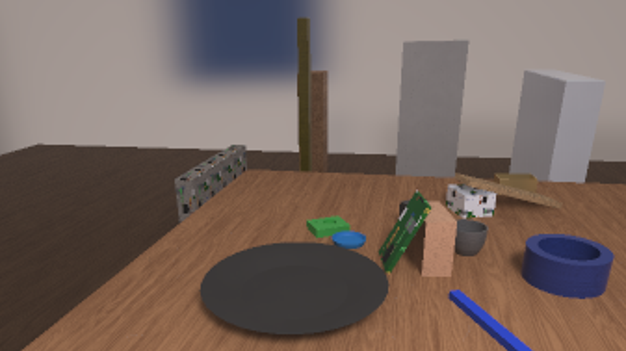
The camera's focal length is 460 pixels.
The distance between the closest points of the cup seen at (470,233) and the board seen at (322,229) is 169 mm.
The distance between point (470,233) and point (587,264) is 159 mm.
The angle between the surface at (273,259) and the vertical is 74 deg.
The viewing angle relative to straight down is 74 deg.
